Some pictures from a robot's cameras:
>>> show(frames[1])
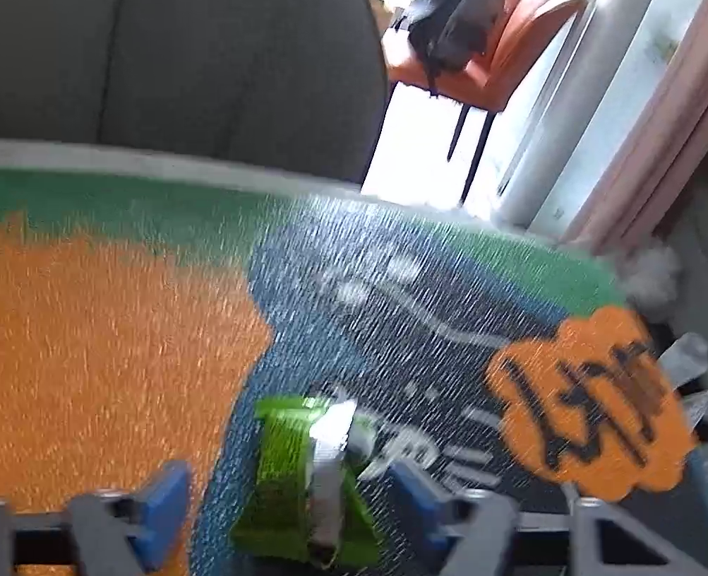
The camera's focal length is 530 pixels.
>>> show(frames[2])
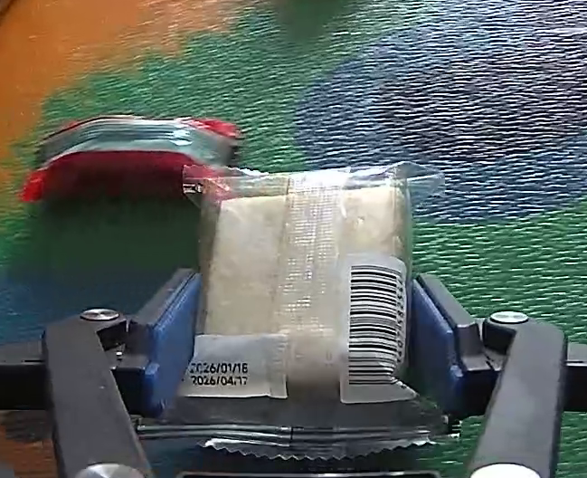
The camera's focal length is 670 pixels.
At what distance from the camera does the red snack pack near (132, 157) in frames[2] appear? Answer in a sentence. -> Measured from the camera, the red snack pack near (132, 157) in frames[2] is 20.2 cm away.
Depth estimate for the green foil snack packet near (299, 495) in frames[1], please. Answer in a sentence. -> The depth of the green foil snack packet near (299, 495) in frames[1] is 13.3 cm.
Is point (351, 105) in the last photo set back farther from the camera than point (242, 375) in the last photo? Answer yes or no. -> yes
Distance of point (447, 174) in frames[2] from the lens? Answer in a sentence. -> Point (447, 174) in frames[2] appears at a camera distance of 19.6 cm.
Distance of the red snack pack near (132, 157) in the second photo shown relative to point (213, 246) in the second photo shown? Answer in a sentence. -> The straight-line distance between point (213, 246) in the second photo shown and the red snack pack near (132, 157) in the second photo shown is 7.1 cm.
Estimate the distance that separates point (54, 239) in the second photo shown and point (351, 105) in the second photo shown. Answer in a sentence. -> Measured in 3D, the distance from point (54, 239) in the second photo shown to point (351, 105) in the second photo shown is 10.6 cm.
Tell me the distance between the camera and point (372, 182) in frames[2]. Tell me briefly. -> The depth of point (372, 182) in frames[2] is 14.6 cm.
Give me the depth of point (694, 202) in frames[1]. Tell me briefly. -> Point (694, 202) in frames[1] sits 150.9 cm from the camera.
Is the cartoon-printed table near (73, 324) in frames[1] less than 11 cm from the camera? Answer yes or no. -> no
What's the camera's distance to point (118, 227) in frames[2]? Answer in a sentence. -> Along the camera's viewing axis, point (118, 227) in frames[2] is 20.8 cm out.
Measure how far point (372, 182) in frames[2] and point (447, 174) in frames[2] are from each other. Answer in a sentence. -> Between point (372, 182) in frames[2] and point (447, 174) in frames[2], the distance is 5.8 cm.
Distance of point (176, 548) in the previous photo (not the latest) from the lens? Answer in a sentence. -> The distance from the camera to point (176, 548) in the previous photo (not the latest) comes out to 14.1 cm.
